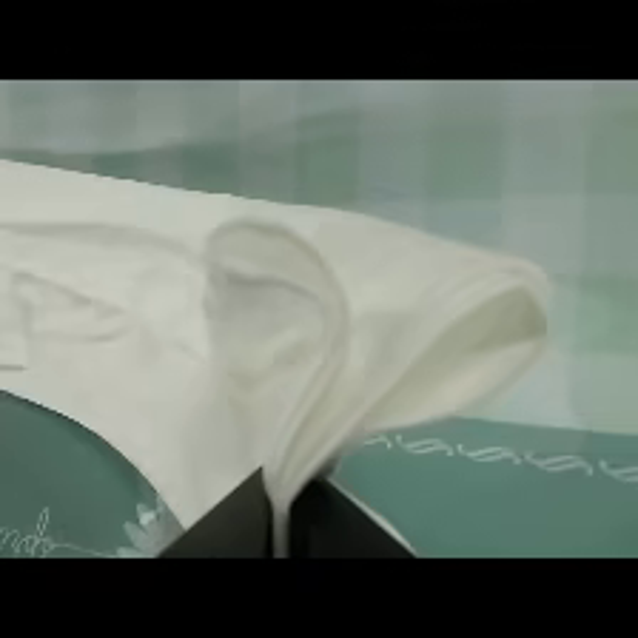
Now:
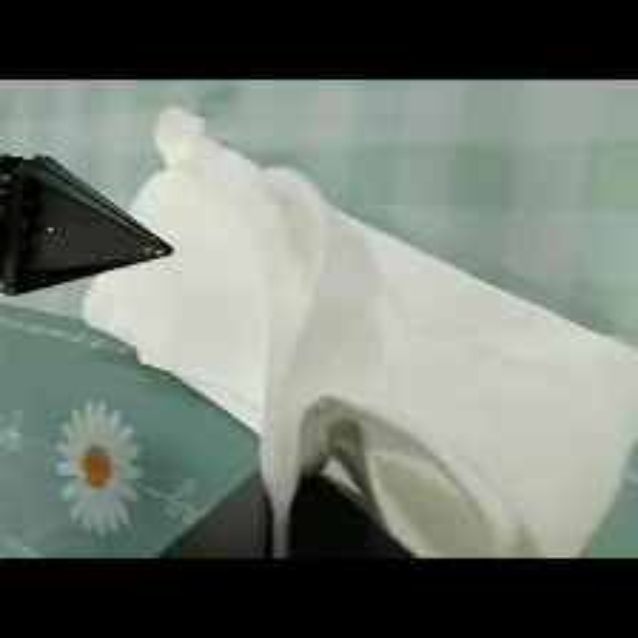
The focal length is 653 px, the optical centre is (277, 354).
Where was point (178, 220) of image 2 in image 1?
out of view
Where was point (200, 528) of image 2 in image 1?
on the gripper
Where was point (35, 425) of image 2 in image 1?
out of view
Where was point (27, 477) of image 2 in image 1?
out of view
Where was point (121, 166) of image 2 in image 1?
out of view
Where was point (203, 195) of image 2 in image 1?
out of view
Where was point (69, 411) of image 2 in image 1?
out of view
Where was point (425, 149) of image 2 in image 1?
[160, 156]
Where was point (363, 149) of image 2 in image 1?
[104, 159]
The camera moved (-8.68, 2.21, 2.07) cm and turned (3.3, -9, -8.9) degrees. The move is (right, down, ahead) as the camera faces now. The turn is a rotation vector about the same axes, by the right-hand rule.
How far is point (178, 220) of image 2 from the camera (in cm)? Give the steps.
Match in image 1: out of view, so can't triangulate
Estimated depth ≈ 54.0 cm
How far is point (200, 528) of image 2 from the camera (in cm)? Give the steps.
Match in image 1: it moves with the camera, so can't triangulate
Estimated depth ≈ 14.5 cm
